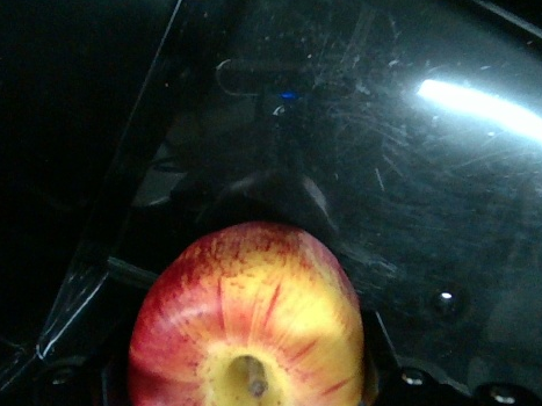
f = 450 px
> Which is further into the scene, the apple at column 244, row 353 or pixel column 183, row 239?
pixel column 183, row 239
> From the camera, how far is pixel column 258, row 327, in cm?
11.8
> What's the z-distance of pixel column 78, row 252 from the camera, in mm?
191
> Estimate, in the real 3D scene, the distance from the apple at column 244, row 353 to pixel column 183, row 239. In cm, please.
7.7
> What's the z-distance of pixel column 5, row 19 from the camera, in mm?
88
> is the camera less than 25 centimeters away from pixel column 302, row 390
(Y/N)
Y
